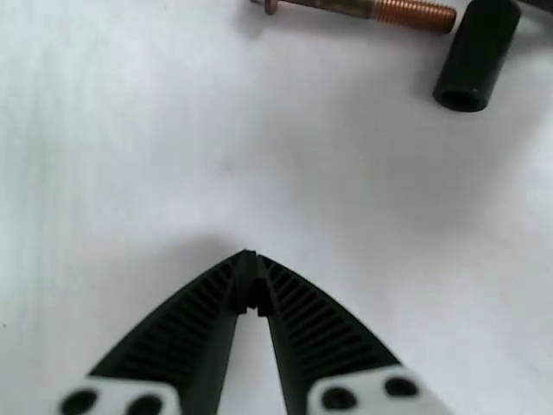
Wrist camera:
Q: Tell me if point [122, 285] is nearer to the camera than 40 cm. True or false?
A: True.
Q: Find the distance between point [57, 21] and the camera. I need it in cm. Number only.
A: 18.6
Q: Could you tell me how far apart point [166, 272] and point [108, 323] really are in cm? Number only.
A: 3.3
